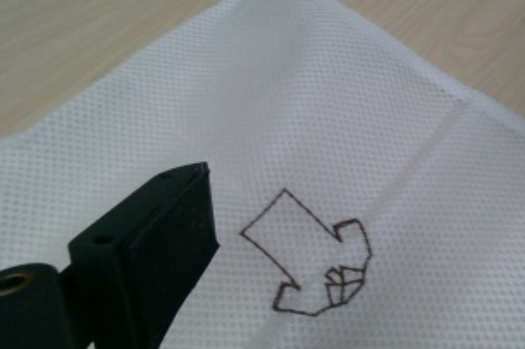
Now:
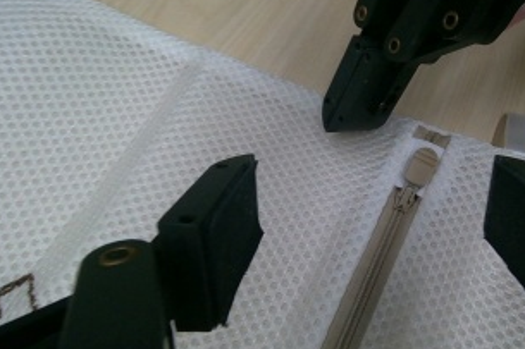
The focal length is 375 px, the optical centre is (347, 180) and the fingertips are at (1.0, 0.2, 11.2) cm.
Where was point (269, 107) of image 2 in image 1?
[516, 140]
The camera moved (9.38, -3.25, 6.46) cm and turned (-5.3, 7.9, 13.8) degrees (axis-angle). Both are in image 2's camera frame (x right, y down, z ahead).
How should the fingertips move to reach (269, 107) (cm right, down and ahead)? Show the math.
Match in image 1: (516, 140)
Lens distortion: small
Without the rotation = (516, 140) rotated by (5.3, -7.9, -13.8) degrees = (442, 75)
Shift in x = 442 - 269 = 173 px
Pixels from centre = 442 - 347 = 95 px
Depth = (focal length * move right - pixels from centre * move ahead) / shift = (375 * 9.38 - 95 * 6.46) / 173 = (3517.5 - 613.7) / 173 = 2903.8 / 173 = 16.8 cm
Right of the camera = (x - centre x) * depth / focal length = (269 - 347) * 16.8 / 375 = -3.5 cm
Down from the camera = (y - centre y) * depth / focal length = (107 - 180) * 16.8 / 375 = -3.3 cm
From the fingertips = (right, down, depth) - fingertips = (-3.5, -3.3, 16.8) - (1.0, 0.2, 11.2) = (-4.5, -3.5, 5.6) cm
Would closing now pinch that exact spot? no
